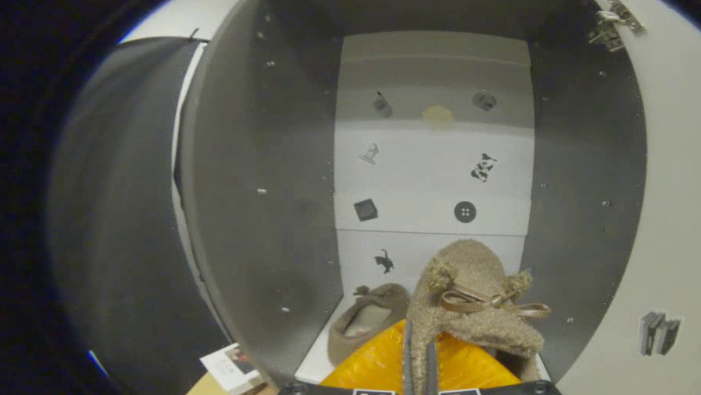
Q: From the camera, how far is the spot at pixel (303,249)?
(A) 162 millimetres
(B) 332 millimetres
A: B
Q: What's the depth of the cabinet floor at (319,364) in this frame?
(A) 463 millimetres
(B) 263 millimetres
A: B
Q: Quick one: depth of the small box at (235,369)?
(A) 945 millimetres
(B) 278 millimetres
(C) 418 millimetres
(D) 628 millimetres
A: C
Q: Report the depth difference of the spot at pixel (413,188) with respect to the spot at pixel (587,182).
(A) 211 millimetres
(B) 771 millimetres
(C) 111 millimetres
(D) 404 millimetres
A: A
